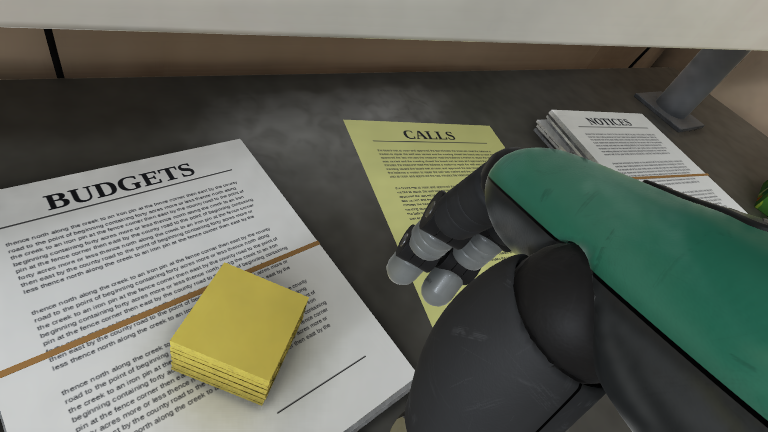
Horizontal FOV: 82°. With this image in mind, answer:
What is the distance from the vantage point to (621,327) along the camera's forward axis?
77mm

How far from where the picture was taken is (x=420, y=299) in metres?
0.380

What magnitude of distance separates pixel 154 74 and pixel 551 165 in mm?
541

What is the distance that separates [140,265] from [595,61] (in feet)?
3.365

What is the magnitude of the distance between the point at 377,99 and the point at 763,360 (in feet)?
1.768

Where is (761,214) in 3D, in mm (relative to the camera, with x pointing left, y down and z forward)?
(-590, -2, 693)

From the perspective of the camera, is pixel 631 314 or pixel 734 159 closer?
pixel 631 314

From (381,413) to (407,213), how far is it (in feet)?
0.650

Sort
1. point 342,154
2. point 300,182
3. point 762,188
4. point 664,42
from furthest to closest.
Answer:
point 762,188
point 342,154
point 300,182
point 664,42

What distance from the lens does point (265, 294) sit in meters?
0.280

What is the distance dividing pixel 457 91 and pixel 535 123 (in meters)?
0.126

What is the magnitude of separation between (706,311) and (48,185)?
1.303 ft

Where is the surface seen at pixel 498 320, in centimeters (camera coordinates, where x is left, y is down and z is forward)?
(-2.4, 2.2, 9.4)

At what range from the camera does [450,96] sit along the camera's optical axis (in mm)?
632

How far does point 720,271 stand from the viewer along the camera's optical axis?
0.069 metres

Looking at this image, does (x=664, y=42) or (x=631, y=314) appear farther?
(x=664, y=42)

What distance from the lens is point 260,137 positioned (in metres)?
0.452

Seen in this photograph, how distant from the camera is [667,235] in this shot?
3.12 inches

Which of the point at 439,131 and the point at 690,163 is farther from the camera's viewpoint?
the point at 690,163

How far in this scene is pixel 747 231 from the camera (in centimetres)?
7.7

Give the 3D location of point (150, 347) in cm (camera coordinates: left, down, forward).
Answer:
(14.5, 8.2, 27.6)

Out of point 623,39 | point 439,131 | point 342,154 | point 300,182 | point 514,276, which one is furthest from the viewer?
point 439,131

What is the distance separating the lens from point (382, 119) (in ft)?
1.775
